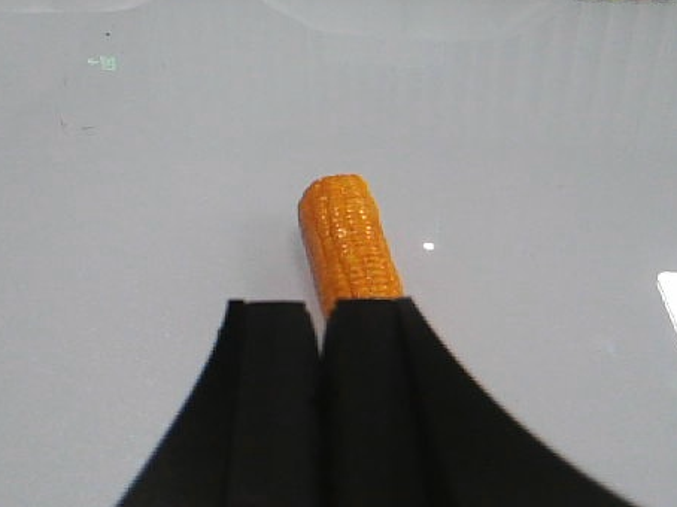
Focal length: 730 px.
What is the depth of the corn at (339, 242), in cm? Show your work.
True size ≈ 4.0 cm
Edge pixels: (307, 252), (382, 231)
Apparent size = sqrt((382 - 307)^2 + (252 - 231)^2) = 78 px
Depth = focal length * true size / apparent size = 730 * 4.0 / 78 = 37.4 cm
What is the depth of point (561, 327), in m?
0.364
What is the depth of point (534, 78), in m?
0.637
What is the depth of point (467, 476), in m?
0.074
